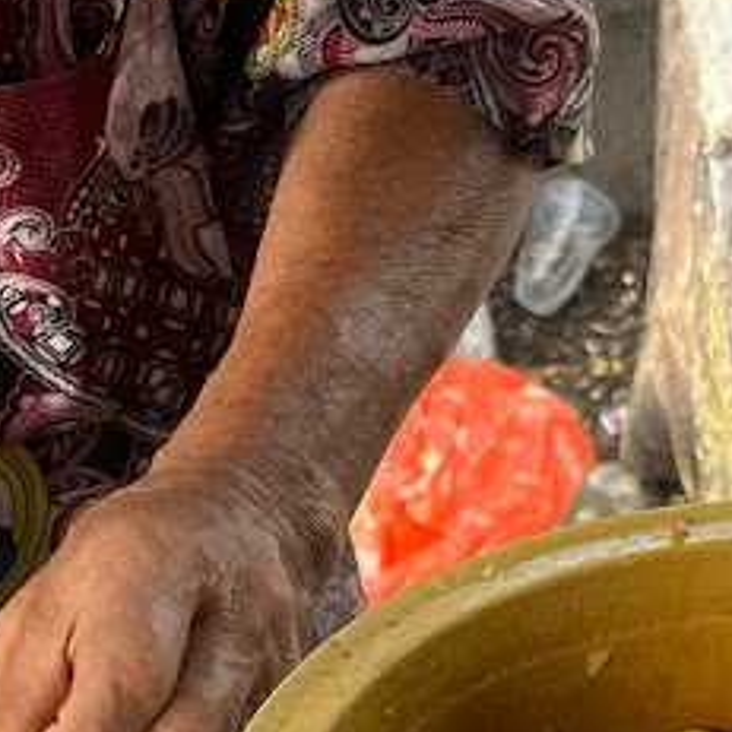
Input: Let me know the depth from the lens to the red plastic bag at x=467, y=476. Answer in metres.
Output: 2.15m
